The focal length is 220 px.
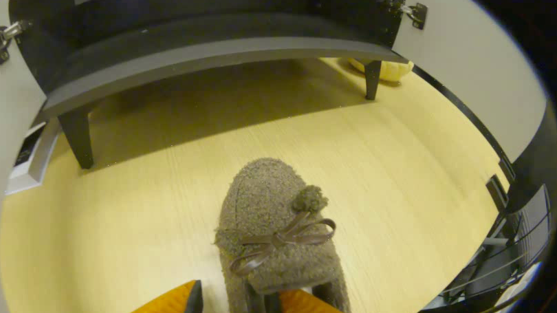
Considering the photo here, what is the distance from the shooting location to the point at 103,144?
218 millimetres

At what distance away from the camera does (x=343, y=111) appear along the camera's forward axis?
1.031 feet

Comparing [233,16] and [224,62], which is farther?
[233,16]

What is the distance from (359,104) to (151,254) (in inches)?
14.17

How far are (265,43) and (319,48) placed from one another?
0.06m

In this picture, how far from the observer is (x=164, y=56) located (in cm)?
17.3

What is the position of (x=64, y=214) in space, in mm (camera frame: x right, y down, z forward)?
(-228, 67, 144)

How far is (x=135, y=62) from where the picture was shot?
0.16 m

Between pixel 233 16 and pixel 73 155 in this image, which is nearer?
pixel 73 155

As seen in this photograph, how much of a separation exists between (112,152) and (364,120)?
347 millimetres

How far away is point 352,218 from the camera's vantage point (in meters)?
0.20

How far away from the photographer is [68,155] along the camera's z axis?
0.20m

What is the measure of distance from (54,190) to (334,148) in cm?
35.5

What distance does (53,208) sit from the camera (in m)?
0.14

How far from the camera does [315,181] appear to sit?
8.85 inches

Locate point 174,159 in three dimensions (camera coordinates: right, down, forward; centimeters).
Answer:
(-11.1, 0.2, 21.6)
